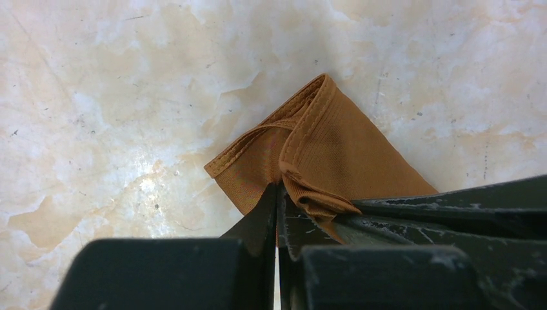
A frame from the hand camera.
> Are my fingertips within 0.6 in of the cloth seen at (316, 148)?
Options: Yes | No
No
